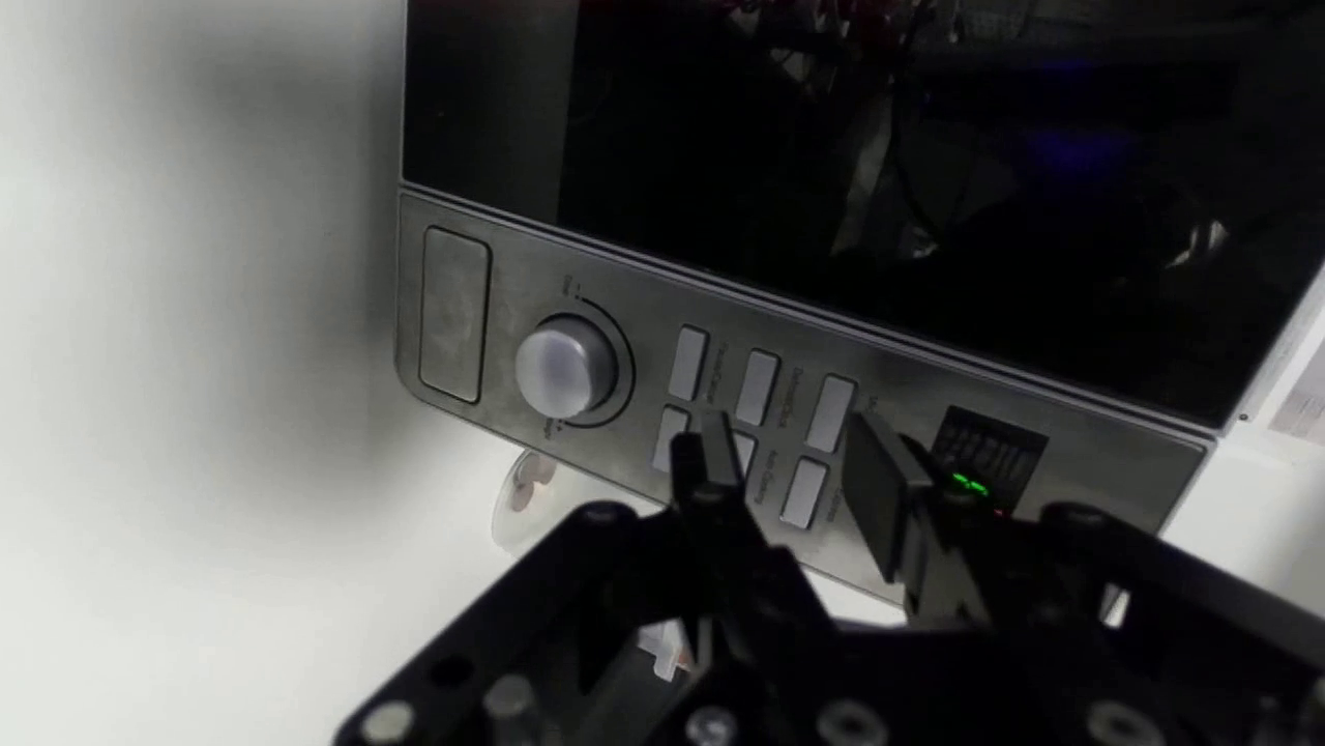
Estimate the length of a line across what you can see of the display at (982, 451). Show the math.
Real span ≈ 2.5 cm
Opposite edges: (939, 430), (1031, 476)
Apparent span = √((1031 - 939)² + (476 - 430)²) = 103 px
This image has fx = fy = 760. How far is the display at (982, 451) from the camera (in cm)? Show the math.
Distance = focal length · real span / apparent span = 760 · 2.5 / 103 = 18.4 cm
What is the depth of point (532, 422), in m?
0.256
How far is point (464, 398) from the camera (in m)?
0.267
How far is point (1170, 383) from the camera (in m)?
0.169
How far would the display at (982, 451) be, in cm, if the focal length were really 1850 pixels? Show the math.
Distance = focal length · real span / apparent span = 1850 · 2.5 / 103 = 44.9 cm
